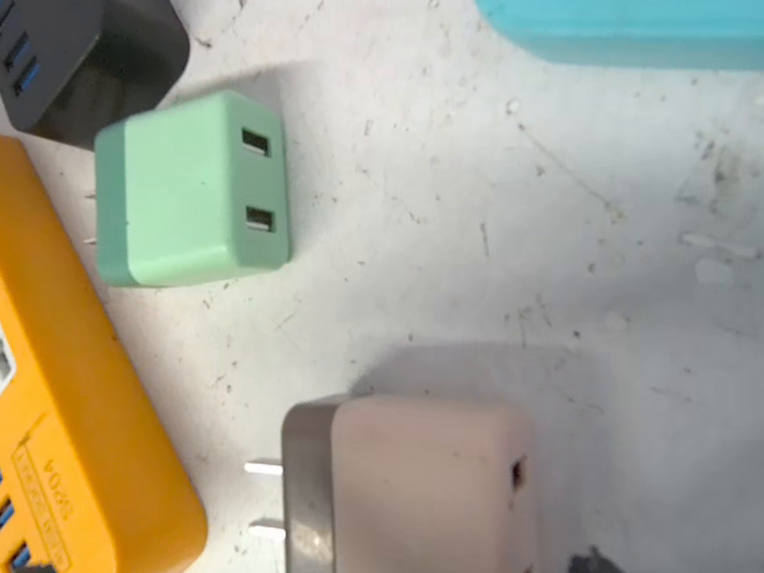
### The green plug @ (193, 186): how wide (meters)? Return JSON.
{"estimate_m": 0.050}

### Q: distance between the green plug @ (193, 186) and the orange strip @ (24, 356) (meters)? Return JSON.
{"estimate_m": 0.070}

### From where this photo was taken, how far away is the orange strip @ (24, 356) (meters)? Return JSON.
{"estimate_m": 0.170}

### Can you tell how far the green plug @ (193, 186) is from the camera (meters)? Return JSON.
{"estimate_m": 0.147}

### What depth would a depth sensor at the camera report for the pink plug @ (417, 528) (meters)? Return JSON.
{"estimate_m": 0.110}

